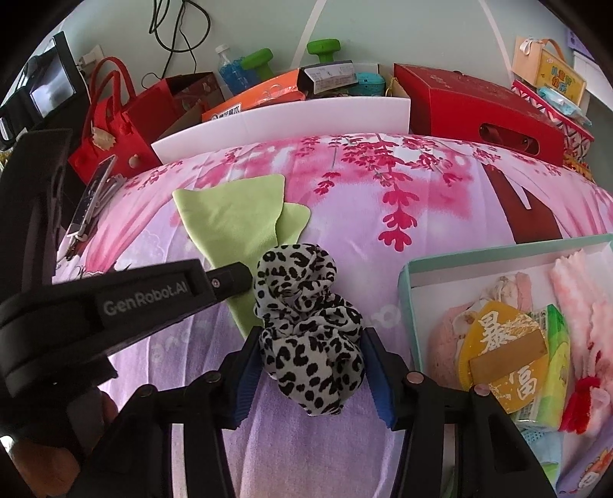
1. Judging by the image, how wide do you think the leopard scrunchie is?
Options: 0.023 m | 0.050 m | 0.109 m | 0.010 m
0.050 m
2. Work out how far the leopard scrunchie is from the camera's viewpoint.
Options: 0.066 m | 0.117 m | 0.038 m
0.117 m
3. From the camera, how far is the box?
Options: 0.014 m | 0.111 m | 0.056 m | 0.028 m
0.111 m
